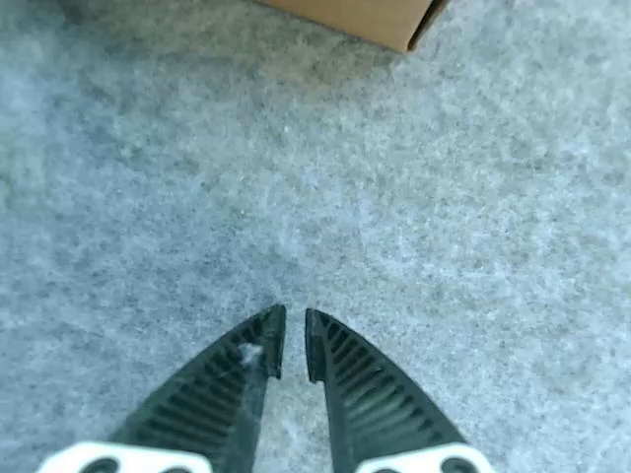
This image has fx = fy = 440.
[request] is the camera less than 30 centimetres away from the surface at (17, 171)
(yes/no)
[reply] Yes
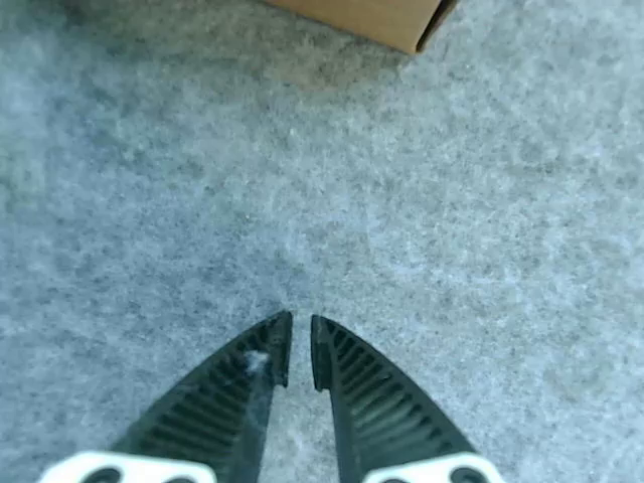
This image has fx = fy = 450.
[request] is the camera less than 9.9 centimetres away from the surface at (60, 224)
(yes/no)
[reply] No
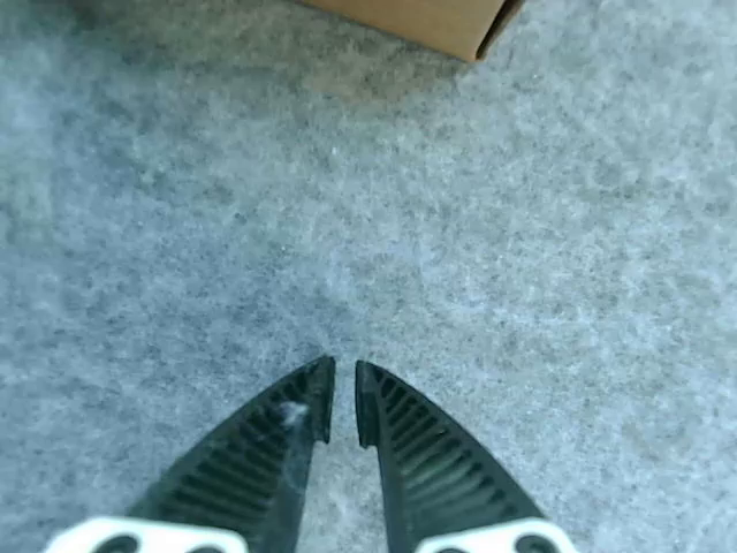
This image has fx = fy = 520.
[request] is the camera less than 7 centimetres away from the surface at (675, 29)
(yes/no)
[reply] No
